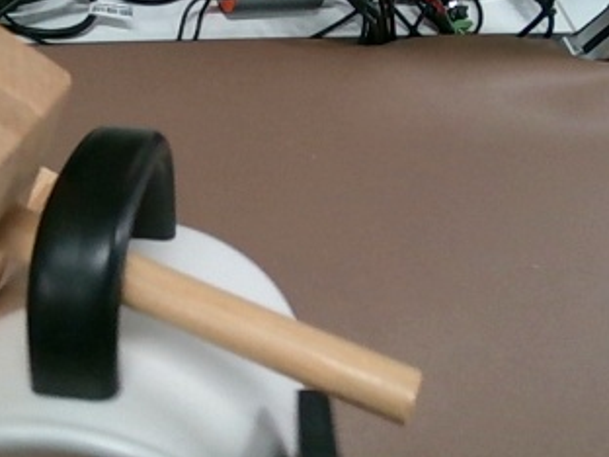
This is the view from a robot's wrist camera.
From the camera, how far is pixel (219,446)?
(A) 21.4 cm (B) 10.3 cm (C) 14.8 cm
(C) 14.8 cm
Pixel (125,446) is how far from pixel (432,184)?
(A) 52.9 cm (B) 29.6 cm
(A) 52.9 cm
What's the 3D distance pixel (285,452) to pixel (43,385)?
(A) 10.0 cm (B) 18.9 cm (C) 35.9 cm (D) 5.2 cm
(D) 5.2 cm
